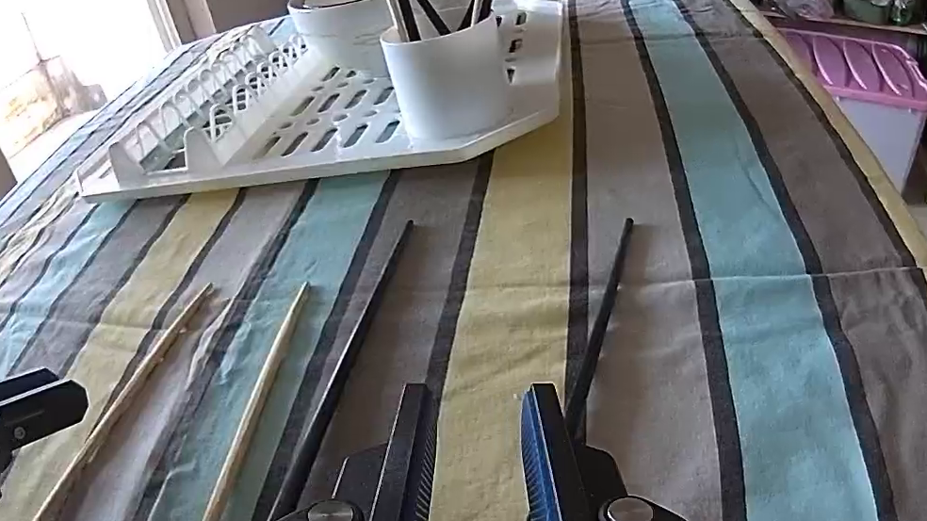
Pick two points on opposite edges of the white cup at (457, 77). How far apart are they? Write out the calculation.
Physical size ≈ 6.3 cm
Edge pixels: (394, 88), (505, 70)
Apparent size = √((505 − 394)² + (88 − 70)²) = 112 px
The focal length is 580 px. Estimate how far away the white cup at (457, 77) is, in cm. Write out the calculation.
Depth = focal length × physical size ÷ apparent size = 580 × 6.3 ÷ 112 = 32.6 cm
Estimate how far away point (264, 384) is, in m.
0.221
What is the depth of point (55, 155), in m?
0.522
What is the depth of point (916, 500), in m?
0.134
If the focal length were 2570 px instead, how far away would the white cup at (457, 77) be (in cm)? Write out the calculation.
Depth = focal length × physical size ÷ apparent size = 2570 × 6.3 ÷ 112 = 144.6 cm
